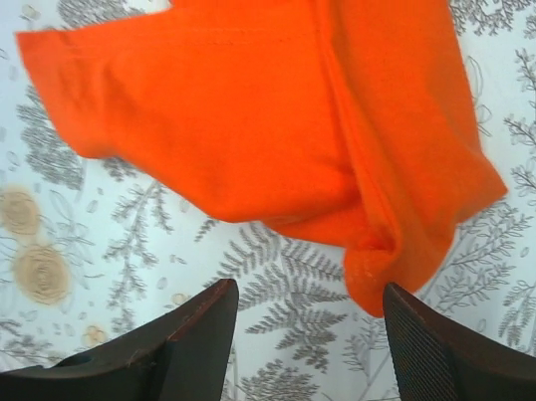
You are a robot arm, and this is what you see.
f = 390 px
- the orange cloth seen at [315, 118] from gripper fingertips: 7.7cm
